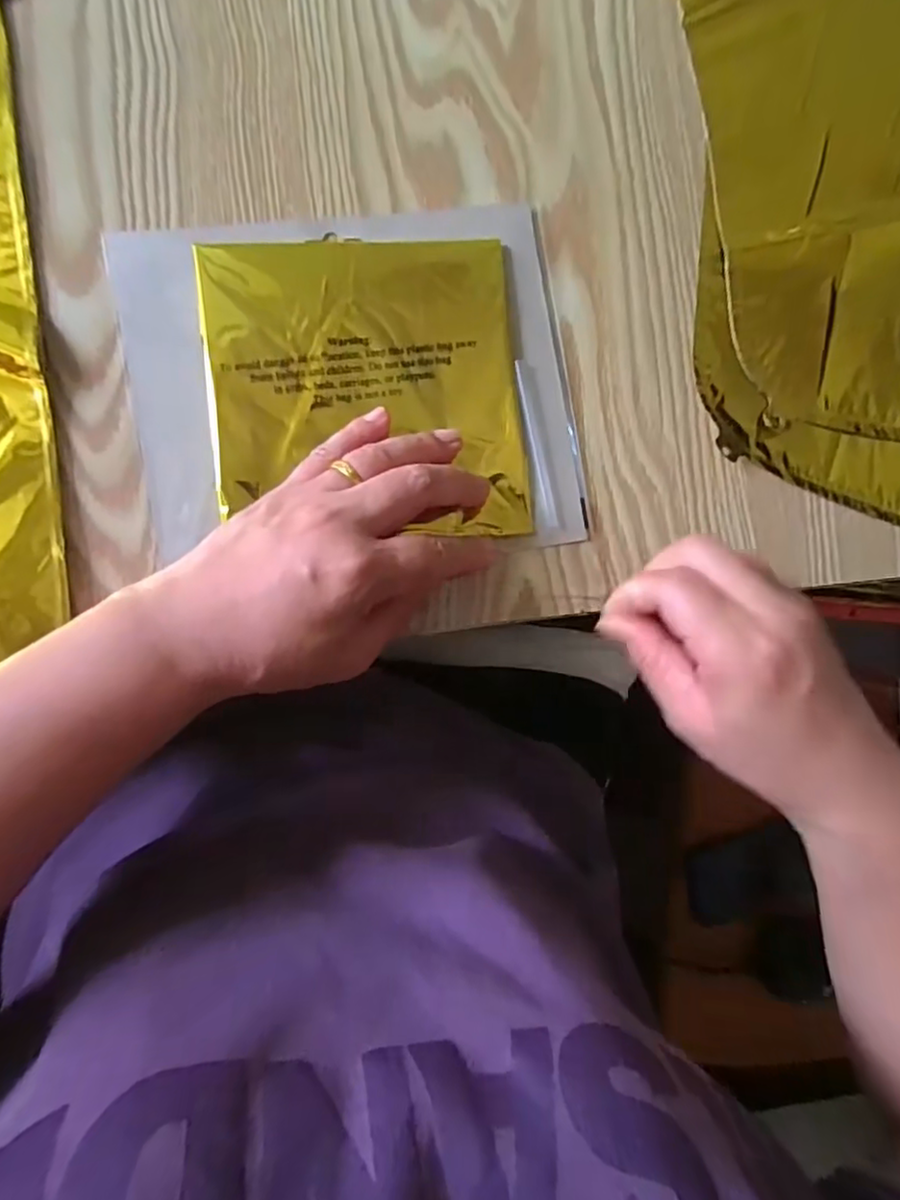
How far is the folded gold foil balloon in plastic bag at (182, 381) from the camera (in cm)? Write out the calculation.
Endpoints: (126, 378), (566, 378)
Real size ≈ 20.0 cm
Apparent size = 566 - 126 = 440 px
Focal length ≈ 640 px
Distance = focal length * real size / apparent size = 640 * 20.0 / 440 = 29.1 cm
